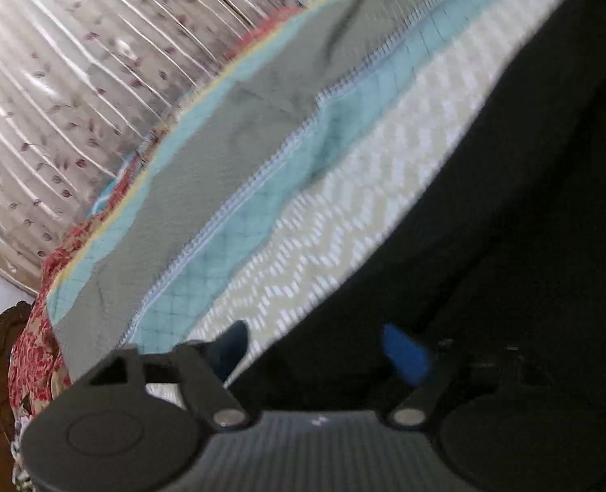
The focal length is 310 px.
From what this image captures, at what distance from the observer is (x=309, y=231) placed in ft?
0.795

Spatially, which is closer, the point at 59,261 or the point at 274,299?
the point at 274,299

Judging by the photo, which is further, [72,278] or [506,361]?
[72,278]

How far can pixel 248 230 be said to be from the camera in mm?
316

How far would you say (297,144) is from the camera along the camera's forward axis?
12.51 inches

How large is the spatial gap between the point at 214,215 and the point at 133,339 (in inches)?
7.98

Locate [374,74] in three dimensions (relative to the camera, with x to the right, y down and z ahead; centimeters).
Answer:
(7.9, -19.9, 30.5)

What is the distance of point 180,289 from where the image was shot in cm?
34.0

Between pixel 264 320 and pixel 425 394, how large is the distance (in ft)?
0.540

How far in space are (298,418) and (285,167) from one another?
0.932 feet

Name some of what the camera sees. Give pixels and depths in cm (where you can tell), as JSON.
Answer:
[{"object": "floral curtain", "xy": [66, 97]}, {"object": "red floral cloth", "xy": [38, 343]}, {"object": "black pants", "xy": [496, 204]}, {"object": "beige chevron-patterned sheet", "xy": [353, 204], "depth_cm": 22.5}]

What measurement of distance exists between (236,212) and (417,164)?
203 millimetres

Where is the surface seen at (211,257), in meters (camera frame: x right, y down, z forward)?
(-0.102, 0.012, 0.332)

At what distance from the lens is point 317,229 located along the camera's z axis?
9.35 inches

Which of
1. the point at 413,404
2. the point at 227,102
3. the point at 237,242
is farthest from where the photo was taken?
the point at 227,102

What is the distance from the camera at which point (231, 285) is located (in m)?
0.283

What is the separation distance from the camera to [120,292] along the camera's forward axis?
16.22 inches

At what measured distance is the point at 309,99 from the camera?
1.109 feet
